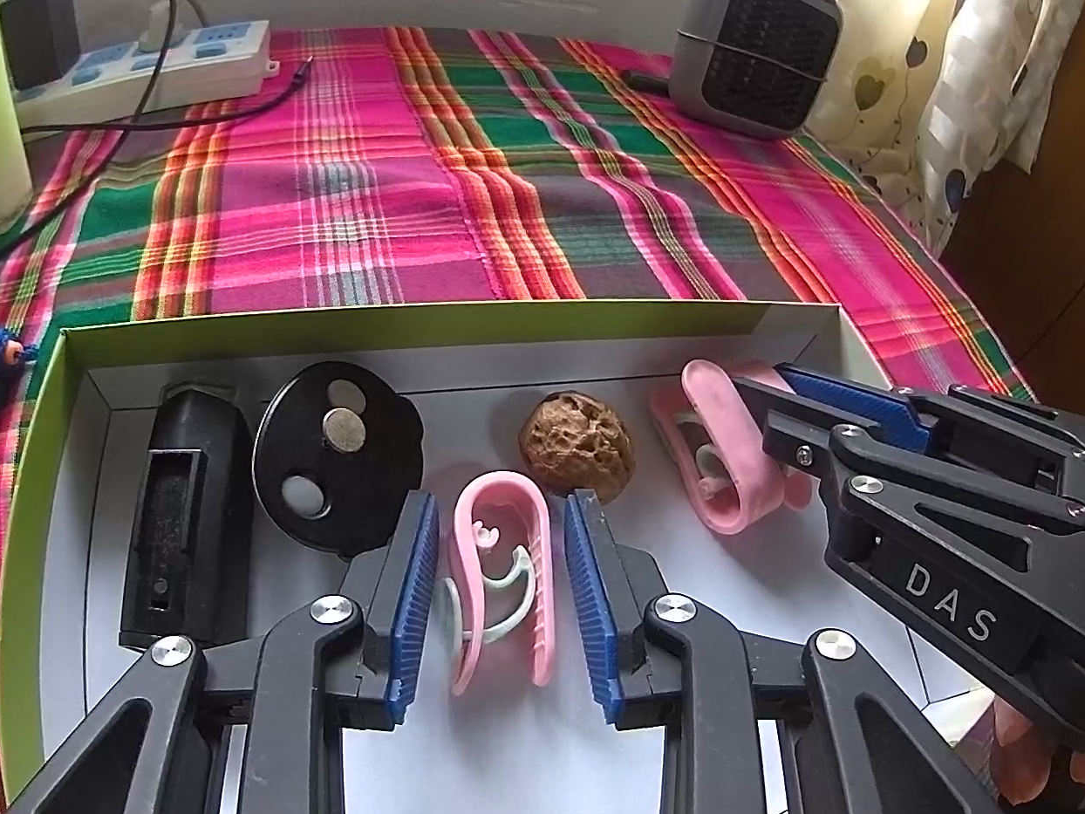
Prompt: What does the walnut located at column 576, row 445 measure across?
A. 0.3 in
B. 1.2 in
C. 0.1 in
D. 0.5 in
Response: B.

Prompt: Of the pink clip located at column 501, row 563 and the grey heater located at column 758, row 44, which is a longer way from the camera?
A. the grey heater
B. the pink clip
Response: A.

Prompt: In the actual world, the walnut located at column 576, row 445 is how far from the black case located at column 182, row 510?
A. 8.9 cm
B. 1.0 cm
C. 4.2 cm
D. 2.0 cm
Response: A.

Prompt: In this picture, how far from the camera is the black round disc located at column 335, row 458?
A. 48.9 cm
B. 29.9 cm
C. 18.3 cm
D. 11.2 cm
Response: D.

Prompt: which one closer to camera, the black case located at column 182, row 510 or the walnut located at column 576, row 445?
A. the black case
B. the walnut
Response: A.

